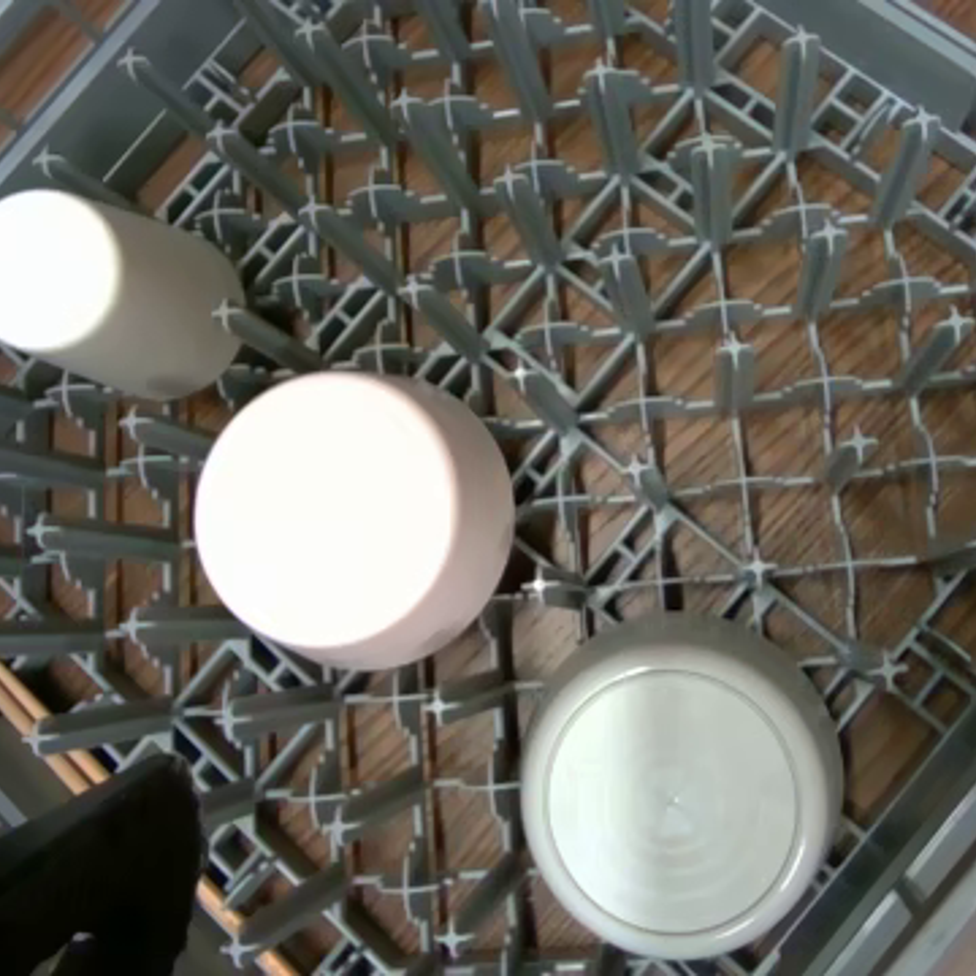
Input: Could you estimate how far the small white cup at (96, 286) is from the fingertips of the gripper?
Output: 29.4 cm
